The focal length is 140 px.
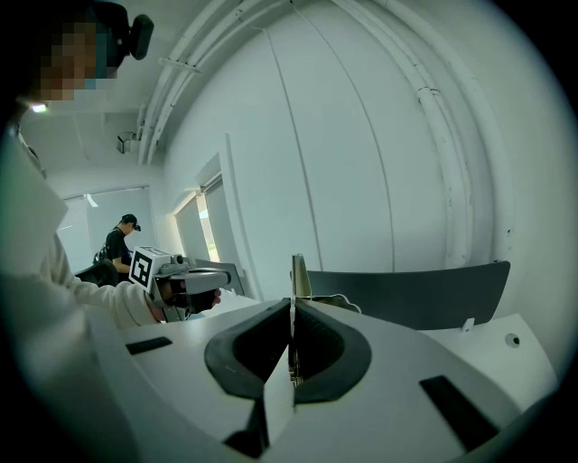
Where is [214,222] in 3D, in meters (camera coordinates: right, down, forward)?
(-0.797, -0.109, 1.335)

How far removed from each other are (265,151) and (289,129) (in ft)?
0.531

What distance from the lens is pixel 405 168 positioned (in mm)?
361

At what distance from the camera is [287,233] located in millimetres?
668

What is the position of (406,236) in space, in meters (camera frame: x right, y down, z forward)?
(0.420, 0.015, 0.402)

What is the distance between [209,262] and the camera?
1.020 metres

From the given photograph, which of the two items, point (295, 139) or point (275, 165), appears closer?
point (295, 139)

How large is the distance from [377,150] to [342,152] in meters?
0.130

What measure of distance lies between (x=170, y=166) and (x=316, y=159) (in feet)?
7.314

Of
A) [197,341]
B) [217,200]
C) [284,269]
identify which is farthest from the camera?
[217,200]

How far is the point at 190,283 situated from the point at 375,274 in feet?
1.531

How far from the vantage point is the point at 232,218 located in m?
0.839

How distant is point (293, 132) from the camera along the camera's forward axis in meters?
0.537

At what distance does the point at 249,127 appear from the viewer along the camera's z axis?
2.151ft

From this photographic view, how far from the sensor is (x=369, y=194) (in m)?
0.446

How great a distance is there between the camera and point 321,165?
0.514 m

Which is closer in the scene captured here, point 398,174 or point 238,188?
point 398,174
